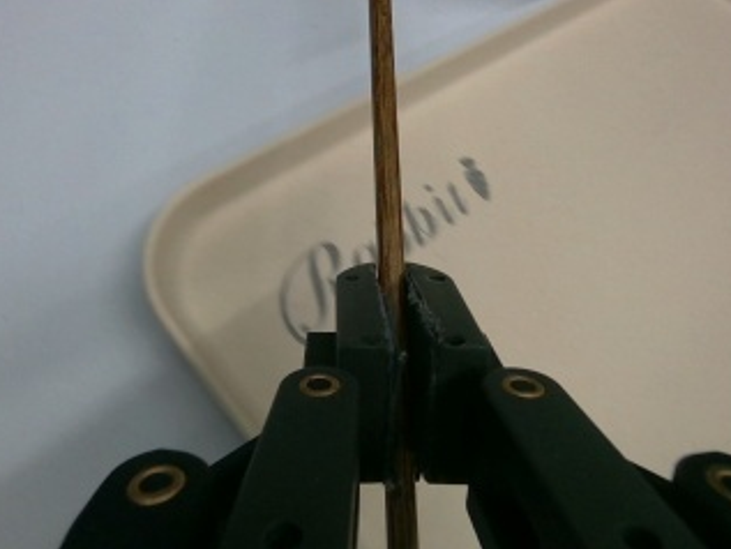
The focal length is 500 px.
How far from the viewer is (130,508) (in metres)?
0.050

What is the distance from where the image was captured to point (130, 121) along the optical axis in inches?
7.24

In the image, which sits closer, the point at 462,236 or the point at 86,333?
the point at 86,333

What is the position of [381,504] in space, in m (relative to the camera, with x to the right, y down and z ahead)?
(0.004, 0.060, 0.132)

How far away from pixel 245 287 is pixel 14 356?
0.224 ft

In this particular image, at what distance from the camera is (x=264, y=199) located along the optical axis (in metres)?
0.177

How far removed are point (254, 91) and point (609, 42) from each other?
19.1 cm

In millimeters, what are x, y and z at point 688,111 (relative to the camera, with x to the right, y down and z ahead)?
(160, -81, 253)

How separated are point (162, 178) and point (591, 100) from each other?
197 millimetres

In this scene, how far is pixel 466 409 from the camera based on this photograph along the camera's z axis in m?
0.073

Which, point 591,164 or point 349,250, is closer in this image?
point 349,250

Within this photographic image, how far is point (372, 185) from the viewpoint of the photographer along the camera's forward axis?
190mm

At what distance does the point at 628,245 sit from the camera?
0.668 feet

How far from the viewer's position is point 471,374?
72 mm

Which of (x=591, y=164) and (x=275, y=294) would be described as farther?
(x=591, y=164)

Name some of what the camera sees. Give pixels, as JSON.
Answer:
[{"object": "chopstick", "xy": [383, 148]}]

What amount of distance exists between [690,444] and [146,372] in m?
0.176

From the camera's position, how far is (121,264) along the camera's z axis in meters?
0.158
